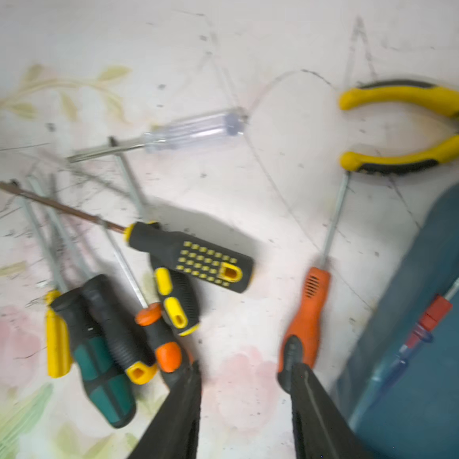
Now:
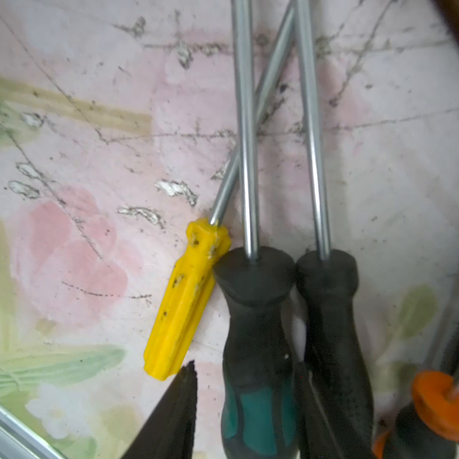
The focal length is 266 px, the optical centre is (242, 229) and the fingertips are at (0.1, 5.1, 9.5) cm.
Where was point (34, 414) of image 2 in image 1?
out of view
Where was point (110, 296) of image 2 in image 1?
[35, 353]
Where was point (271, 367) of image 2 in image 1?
[81, 334]
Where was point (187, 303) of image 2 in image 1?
[53, 328]
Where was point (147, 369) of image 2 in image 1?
[50, 374]
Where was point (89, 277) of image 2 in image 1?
[24, 348]
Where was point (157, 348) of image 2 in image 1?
[50, 359]
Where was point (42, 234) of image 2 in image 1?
out of view
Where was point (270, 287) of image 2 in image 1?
[72, 297]
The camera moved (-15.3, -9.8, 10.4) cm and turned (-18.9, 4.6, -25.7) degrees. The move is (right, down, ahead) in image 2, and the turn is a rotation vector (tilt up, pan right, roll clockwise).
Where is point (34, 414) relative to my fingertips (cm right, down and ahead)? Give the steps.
In image 1: out of view, so can't triangulate
Depth ≈ 16.3 cm
Right of the camera ≈ -12.8 cm
Down from the camera ≈ 10.6 cm
Offset = (right, down, depth) - fingertips = (-12.8, 10.6, 16.3) - (0.1, 5.1, 9.5) = (-12.9, 5.5, 6.8) cm
Between the fingers? no
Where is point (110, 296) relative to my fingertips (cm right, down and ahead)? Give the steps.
In image 1: (35, 353)
Lens distortion: small, but non-square pixels can throw off triangulation
Depth ≈ 12.7 cm
Right of the camera ≈ -6.3 cm
Down from the camera ≈ 3.0 cm
Offset = (right, down, depth) - fingertips = (-6.3, 3.0, 12.7) - (0.1, 5.1, 9.5) = (-6.4, -2.1, 3.2) cm
Between the fingers? no
